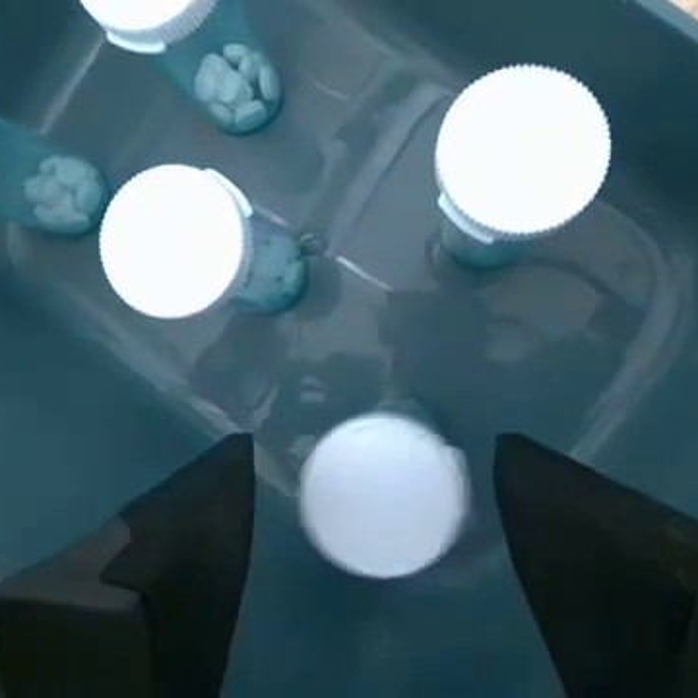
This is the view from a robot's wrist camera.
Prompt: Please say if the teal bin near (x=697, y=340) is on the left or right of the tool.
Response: Right, judging by the image.

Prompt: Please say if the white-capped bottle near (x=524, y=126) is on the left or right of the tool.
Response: Right, judging by the image.

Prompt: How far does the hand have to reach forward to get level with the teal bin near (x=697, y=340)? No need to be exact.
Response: I'd say 4 cm.

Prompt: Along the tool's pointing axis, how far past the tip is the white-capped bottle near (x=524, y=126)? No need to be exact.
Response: Around 1 cm to go.

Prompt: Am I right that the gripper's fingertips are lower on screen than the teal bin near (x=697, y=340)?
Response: Yes.

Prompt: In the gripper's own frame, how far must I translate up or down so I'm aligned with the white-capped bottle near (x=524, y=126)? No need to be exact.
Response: The gripper should go 6 cm up.

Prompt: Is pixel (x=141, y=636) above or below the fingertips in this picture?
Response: In the picture, pixel (x=141, y=636) is below the fingertips.

